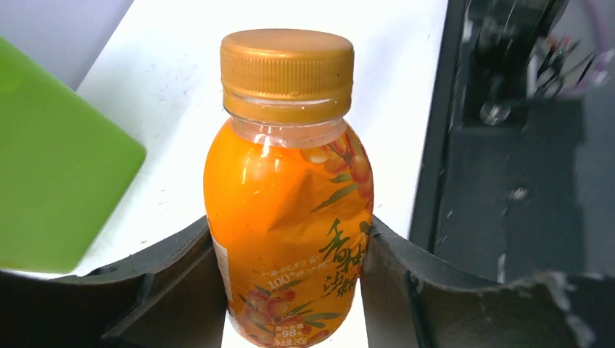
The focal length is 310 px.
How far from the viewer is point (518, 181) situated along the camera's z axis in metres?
0.343

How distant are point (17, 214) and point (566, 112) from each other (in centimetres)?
65.9

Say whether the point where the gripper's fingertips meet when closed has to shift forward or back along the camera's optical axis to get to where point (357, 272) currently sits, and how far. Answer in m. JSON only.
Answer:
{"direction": "back", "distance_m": 0.029}

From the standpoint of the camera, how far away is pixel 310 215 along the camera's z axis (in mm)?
94

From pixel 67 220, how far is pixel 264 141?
47.2cm

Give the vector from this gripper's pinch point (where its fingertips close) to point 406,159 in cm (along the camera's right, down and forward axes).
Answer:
(13.1, -4.0, 24.3)

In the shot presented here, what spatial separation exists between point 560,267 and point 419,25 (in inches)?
14.57

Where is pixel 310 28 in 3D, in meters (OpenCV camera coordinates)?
(0.007, -0.256, 0.536)

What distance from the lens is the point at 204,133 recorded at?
0.504m

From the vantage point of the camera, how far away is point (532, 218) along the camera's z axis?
32.4cm

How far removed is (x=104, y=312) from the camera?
0.052 m

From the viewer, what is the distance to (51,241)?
419 millimetres

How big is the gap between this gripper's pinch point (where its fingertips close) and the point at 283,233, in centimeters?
5.6

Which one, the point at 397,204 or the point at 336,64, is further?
the point at 397,204

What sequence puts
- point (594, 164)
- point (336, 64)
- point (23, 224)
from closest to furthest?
point (336, 64) → point (594, 164) → point (23, 224)

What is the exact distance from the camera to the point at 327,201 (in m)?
0.095

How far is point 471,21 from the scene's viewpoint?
1.107ft

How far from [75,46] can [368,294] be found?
2.630 ft

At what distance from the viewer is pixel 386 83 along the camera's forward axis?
44.8 cm

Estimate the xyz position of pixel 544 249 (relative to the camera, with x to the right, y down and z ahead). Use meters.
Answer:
(0.238, 0.072, 0.309)

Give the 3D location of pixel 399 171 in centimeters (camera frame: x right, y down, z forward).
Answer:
(11.6, -0.8, 38.8)

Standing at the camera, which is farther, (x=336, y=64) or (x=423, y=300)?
(x=336, y=64)

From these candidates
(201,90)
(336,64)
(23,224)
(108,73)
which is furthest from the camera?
(108,73)

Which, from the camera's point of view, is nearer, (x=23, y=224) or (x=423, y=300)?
(x=423, y=300)

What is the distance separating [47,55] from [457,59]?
0.741 meters

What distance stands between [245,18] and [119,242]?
17.82 inches

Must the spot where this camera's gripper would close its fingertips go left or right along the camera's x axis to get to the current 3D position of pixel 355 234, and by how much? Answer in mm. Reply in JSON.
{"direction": "right", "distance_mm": 22}
